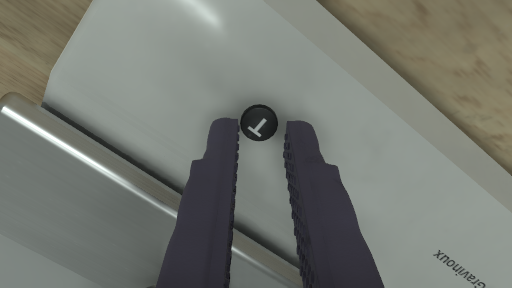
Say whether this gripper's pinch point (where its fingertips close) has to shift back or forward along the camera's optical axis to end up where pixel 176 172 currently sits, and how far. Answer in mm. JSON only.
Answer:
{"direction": "forward", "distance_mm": 36}

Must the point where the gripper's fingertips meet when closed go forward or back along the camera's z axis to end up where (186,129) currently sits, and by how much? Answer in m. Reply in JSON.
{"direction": "forward", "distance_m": 0.021}

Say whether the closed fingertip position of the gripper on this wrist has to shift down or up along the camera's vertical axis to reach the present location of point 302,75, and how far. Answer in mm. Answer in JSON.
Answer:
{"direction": "up", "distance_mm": 28}

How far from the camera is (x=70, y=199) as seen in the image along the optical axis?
0.23 metres

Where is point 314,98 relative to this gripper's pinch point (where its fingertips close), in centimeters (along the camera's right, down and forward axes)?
(2.5, -1.8, 1.5)

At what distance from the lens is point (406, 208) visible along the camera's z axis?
211 mm

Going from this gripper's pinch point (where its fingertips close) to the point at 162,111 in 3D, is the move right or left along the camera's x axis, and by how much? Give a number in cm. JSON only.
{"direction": "left", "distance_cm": 4.6}

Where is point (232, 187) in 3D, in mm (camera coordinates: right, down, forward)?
(-7, 13, 117)

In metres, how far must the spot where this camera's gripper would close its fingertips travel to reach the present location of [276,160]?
0.03

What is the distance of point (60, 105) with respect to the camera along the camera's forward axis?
0.626ft

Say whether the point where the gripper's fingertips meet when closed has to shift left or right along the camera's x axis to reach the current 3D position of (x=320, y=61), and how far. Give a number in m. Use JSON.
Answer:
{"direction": "right", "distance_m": 0.026}

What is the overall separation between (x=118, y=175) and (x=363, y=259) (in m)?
0.14

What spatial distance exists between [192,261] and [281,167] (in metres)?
0.12

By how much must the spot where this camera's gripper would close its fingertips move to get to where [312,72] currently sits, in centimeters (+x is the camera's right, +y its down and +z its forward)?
(2.3, -2.9, 1.0)

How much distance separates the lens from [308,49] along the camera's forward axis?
173 mm

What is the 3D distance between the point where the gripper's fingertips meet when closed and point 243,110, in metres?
0.02

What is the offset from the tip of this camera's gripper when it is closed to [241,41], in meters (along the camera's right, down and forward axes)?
(-0.009, -0.042, 0.003)

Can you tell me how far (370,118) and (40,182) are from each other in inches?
7.15

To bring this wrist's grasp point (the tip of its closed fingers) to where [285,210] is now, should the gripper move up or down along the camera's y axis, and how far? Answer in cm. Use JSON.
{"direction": "down", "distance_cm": 3.8}

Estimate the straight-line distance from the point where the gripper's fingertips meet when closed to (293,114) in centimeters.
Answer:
2.6
